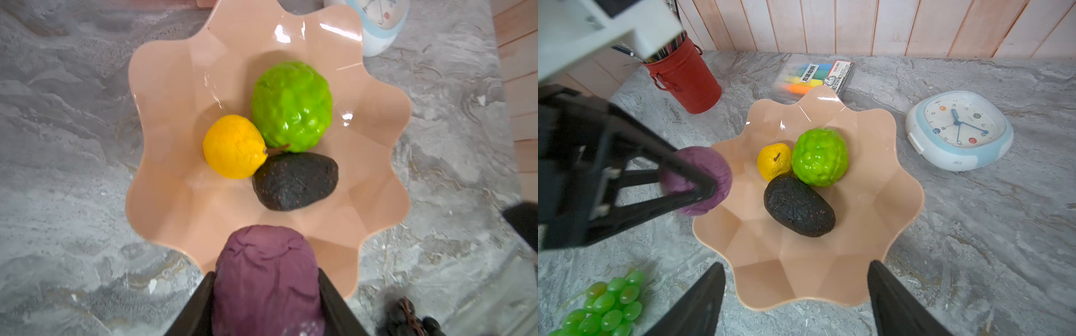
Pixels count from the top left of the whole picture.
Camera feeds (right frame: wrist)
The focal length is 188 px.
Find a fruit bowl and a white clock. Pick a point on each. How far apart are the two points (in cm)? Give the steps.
Fruit bowl: pixel (872, 174), depth: about 22.7 cm
White clock: pixel (957, 129), depth: about 23.3 cm
Gap in the image plane: about 11.9 cm
Depth gap = 23.3 - 22.7 = 0.6 cm
Straight-line distance = sqrt(gap in the image plane^2 + depth gap^2) = sqrt(11.9^2 + 0.6^2) = 11.9 cm
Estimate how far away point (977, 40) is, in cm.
32.3
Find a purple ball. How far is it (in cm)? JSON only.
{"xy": [701, 162], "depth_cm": 15.3}
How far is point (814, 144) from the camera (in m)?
0.211
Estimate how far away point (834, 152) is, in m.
0.207
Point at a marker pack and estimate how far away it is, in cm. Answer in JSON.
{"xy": [818, 77], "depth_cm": 35.1}
